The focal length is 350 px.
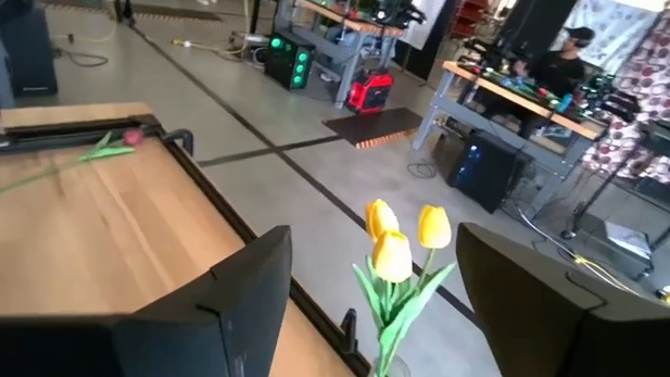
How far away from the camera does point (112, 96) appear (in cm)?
263.0

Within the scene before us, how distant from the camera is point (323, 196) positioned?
2336 mm

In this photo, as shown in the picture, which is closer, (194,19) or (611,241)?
(611,241)

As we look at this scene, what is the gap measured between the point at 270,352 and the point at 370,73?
3.658 metres

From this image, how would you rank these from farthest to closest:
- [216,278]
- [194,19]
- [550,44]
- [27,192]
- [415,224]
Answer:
[194,19] → [550,44] → [415,224] → [27,192] → [216,278]

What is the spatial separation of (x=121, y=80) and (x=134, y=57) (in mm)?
579

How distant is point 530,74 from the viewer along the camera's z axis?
2997 mm

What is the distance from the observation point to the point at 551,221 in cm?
286.5

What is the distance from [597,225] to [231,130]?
9.983 feet

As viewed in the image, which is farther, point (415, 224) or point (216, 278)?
point (415, 224)

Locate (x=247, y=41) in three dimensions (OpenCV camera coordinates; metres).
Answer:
(-1.031, -1.721, 4.099)

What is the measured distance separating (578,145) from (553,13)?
1.386 m

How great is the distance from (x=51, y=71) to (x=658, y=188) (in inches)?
200.26

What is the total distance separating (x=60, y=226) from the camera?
1.974ft

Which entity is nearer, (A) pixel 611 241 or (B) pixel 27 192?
(B) pixel 27 192

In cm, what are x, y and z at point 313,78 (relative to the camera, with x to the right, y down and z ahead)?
(-24.2, -123.2, 393.8)

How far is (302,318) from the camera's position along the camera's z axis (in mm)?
584

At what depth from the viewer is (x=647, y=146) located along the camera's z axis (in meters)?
2.332

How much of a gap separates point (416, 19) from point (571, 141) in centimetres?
194.0

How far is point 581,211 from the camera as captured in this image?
9.345ft

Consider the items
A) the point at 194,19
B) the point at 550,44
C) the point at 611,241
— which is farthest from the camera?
the point at 194,19

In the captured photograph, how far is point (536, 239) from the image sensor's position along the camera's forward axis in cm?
262.7

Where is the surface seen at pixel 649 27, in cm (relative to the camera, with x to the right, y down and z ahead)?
(281.4, -143.4, 309.3)
